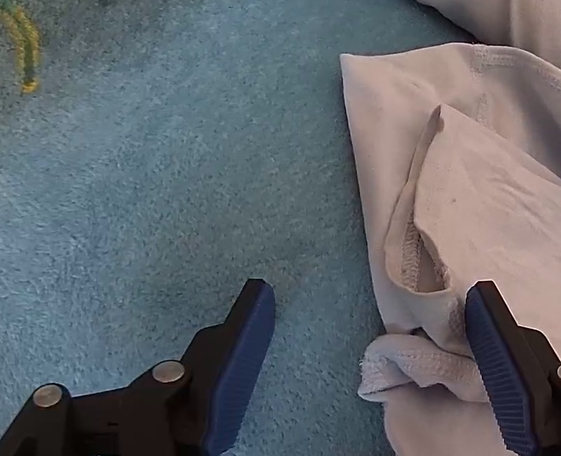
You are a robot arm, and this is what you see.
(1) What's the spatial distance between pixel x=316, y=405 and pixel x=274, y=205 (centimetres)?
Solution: Roughly 6.3 cm in a straight line.
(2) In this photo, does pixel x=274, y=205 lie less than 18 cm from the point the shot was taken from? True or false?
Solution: true
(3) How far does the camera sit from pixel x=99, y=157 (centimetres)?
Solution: Its depth is about 13.0 cm.
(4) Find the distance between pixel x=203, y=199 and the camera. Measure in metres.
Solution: Around 0.133 m.
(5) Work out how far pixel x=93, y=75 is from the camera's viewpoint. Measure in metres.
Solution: The depth is 0.140 m.
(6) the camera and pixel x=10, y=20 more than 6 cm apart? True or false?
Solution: true
